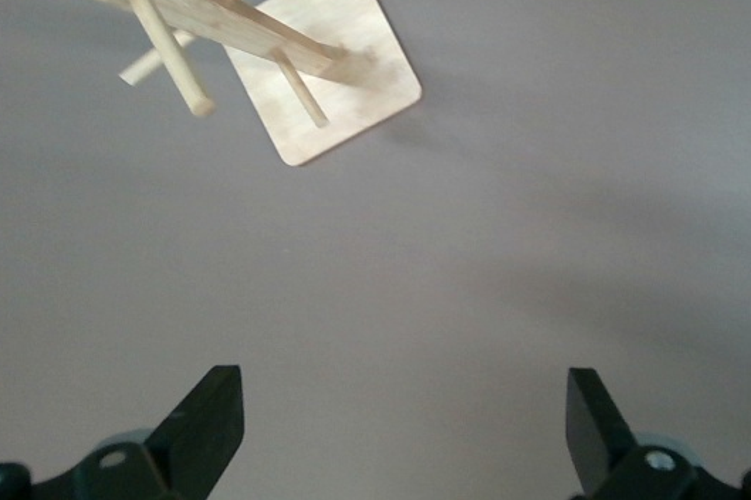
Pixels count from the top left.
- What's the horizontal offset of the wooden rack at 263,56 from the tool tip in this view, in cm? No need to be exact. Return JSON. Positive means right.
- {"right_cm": -13}
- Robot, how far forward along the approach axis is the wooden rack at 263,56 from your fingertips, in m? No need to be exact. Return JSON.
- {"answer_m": 0.27}
